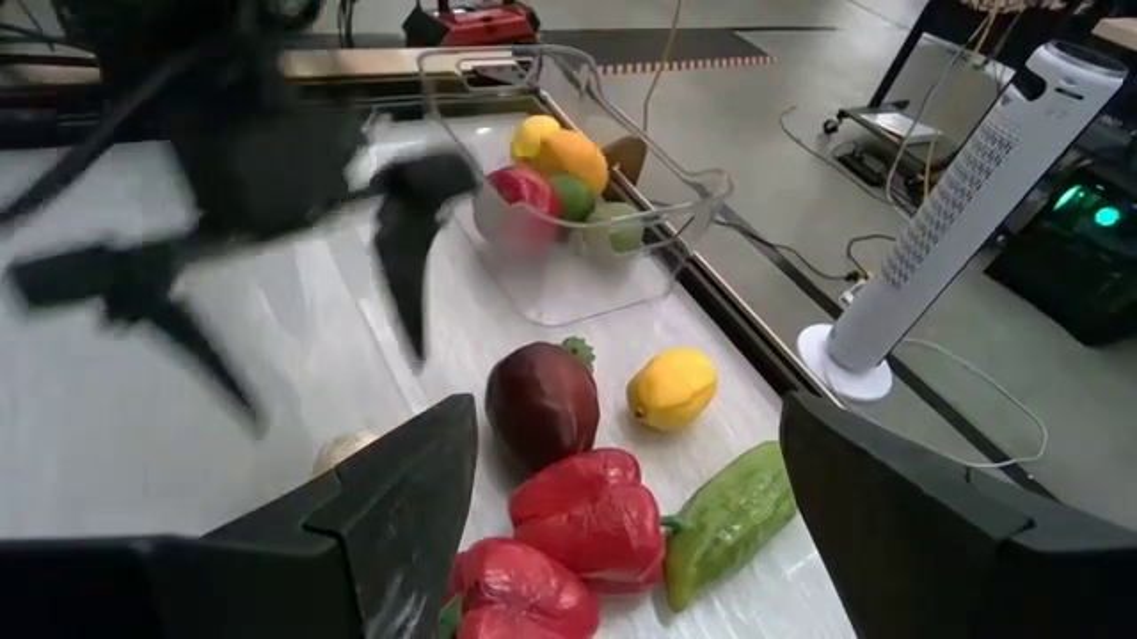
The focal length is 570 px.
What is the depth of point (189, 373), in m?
0.370
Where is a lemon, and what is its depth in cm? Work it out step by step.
Location: (672, 387)
Edges: (641, 422), (707, 356)
Size in the image = sqrt((707 - 641)^2 + (422 - 356)^2) = 93 px
Actual size ≈ 6.5 cm
Distance from the camera = focal length * actual size / size in the image = 570 * 6.5 / 93 = 39.8 cm
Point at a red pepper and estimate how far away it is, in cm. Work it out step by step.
Location: (581, 508)
Edges: (573, 457), (600, 591)
Size in the image = sqrt((600 - 573)^2 + (591 - 457)^2) = 137 px
Actual size ≈ 6.8 cm
Distance from the camera = focal length * actual size / size in the image = 570 * 6.8 / 137 = 28.3 cm
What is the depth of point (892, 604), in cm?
7.4
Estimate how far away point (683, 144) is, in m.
2.821
